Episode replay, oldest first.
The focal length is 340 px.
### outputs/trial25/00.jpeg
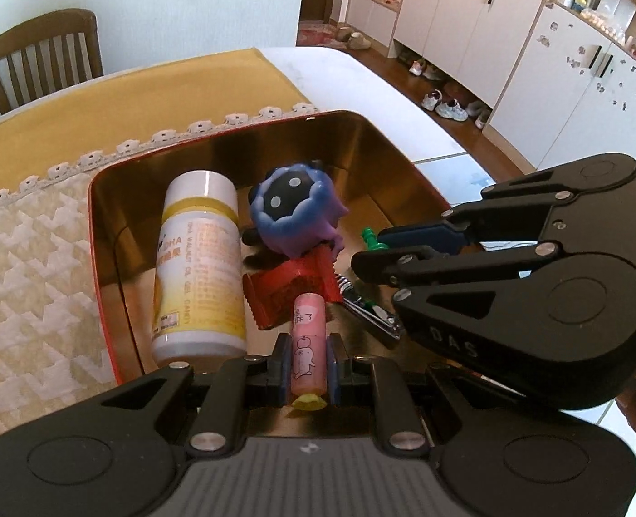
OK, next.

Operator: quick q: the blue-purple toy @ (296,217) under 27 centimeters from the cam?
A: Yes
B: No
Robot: A
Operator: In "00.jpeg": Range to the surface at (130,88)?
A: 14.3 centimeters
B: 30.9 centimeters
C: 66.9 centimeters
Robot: B
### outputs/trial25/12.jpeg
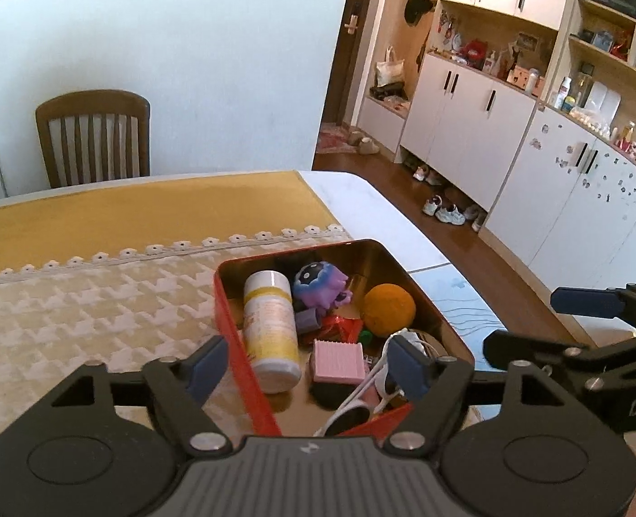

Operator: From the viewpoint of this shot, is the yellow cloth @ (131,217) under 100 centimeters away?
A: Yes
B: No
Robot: A
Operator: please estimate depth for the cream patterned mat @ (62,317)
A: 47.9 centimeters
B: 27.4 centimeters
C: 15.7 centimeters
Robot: B
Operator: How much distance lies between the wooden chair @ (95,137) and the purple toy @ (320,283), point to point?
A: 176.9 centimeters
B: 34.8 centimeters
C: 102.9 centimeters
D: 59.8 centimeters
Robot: C
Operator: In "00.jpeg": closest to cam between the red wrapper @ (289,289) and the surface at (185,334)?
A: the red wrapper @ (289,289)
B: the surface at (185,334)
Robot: B
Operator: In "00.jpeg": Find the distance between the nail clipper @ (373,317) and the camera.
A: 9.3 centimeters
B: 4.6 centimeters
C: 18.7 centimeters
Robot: C
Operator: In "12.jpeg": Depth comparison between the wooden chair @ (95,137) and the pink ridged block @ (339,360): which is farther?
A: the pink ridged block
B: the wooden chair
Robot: B
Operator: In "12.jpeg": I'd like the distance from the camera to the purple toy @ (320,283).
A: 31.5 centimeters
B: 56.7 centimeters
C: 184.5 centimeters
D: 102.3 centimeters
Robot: A
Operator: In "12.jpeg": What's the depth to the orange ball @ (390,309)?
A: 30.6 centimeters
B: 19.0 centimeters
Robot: A
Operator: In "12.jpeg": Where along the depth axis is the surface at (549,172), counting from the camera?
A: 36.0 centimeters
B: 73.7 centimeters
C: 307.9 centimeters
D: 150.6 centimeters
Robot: D
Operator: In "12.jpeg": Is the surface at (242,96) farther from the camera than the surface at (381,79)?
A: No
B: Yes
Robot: A
